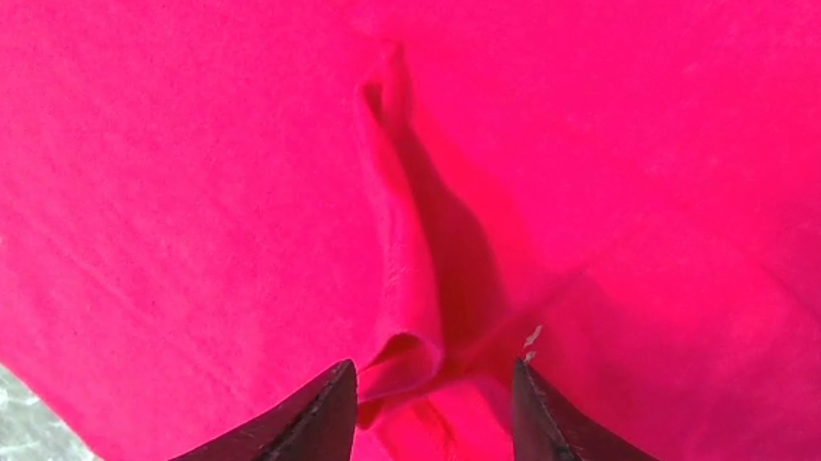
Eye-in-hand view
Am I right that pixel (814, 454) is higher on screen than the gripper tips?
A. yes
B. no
B
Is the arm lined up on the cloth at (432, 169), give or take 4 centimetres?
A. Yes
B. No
A
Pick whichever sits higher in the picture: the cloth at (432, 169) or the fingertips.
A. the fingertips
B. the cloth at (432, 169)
B
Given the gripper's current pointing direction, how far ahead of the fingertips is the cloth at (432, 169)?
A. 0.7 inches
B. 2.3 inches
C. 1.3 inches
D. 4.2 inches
B
